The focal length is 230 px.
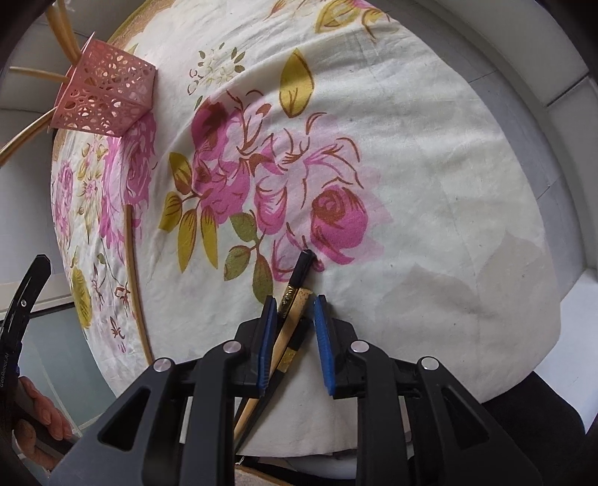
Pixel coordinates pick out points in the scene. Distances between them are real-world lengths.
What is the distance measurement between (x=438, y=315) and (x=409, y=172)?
0.078 meters

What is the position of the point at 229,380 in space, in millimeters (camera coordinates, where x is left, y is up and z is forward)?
(21, -42, 62)

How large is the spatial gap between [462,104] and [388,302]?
0.124 meters

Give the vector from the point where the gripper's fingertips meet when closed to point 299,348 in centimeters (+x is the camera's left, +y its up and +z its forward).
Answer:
(-0.2, -2.6, 0.3)

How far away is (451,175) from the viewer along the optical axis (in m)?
0.095

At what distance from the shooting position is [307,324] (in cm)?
12.9

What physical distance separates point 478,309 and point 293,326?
0.109m

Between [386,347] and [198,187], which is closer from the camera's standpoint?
[386,347]

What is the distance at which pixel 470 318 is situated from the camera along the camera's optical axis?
9.6 cm

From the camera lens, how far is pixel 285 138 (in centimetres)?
12.5

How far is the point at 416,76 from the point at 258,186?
0.394 feet

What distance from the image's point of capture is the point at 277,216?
0.130 metres

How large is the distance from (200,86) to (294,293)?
0.582 ft

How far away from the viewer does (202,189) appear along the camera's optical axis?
149 mm

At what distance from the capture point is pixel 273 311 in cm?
10.4

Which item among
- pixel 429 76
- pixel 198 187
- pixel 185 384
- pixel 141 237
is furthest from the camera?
pixel 141 237

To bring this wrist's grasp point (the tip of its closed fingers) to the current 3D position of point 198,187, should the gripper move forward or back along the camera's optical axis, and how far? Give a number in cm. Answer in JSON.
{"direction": "forward", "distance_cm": 2.0}

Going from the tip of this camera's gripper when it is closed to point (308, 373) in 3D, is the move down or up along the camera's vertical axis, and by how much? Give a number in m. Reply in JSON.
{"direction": "down", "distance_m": 0.044}

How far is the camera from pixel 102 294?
8.57 inches

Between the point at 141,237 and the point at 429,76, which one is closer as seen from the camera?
the point at 429,76

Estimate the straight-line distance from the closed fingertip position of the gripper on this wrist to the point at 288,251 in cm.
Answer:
3.5

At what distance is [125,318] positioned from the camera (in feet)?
0.662

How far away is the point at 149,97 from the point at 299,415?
316 millimetres

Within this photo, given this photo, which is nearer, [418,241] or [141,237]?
[418,241]

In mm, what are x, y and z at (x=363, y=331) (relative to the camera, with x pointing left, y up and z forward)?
(-38, -47, 119)

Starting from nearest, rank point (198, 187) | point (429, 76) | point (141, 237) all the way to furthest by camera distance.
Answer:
point (429, 76), point (198, 187), point (141, 237)

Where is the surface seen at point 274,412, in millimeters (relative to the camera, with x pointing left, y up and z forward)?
(16, -127, 144)
